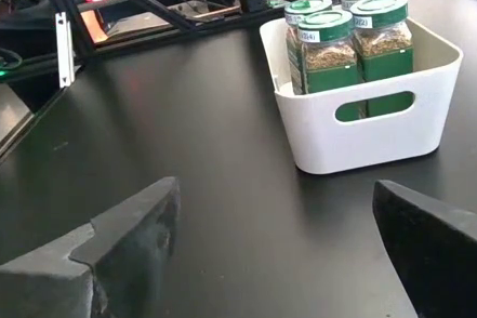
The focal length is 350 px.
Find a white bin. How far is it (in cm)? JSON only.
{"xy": [335, 146], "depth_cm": 28.2}
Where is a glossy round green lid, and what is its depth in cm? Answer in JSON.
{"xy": [379, 11], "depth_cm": 27.3}
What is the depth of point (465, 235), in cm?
6.8
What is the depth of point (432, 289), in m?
0.079
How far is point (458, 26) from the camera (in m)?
0.479
